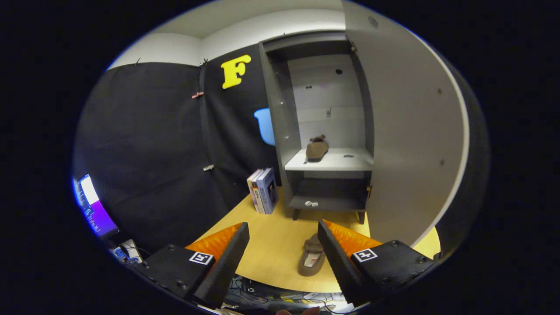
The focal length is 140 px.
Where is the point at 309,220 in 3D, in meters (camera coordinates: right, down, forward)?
(0.129, 0.323, 0.651)

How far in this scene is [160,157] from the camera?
0.625 meters

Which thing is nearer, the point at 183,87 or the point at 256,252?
the point at 256,252

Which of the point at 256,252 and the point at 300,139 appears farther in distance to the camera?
the point at 300,139

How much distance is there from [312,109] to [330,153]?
0.915 ft

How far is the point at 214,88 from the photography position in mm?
802

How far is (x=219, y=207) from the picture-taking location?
1048 mm

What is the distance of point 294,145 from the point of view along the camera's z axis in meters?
0.656

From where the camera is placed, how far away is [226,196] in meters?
1.081

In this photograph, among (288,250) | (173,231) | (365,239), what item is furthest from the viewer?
(173,231)

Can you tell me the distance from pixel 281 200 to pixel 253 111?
667 mm

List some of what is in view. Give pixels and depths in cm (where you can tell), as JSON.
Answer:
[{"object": "lit screen", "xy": [93, 212]}, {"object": "yellow table", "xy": [271, 245], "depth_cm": 52.0}, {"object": "grey shoe cabinet", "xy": [280, 131], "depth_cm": 51.9}]

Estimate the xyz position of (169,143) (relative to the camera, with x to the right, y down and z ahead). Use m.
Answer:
(-0.709, -0.142, 0.676)

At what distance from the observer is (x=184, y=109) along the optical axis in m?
0.744

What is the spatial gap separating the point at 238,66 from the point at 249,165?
81.0cm

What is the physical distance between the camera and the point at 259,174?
2.377 ft

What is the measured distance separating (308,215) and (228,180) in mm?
672

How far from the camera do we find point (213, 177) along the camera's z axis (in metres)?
1.019
